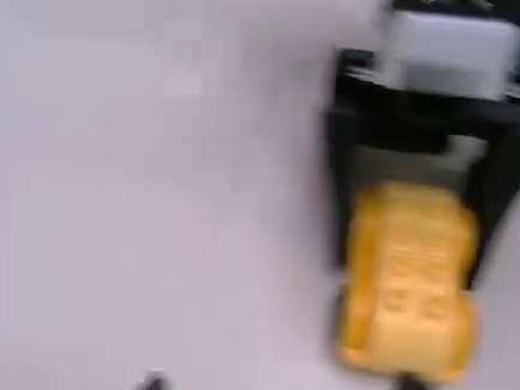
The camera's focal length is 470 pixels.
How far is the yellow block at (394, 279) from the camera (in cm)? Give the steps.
True size ≈ 5.0 cm
Opposite edges: (349, 274), (464, 287)
Size in pixels = √((464 − 349)² + (287 − 274)²) = 116 px
Depth = focal length × true size / size in pixels = 470 × 5.0 / 116 = 20.3 cm
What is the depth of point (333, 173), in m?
0.217
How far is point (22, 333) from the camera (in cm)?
22.5
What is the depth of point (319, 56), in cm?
32.2
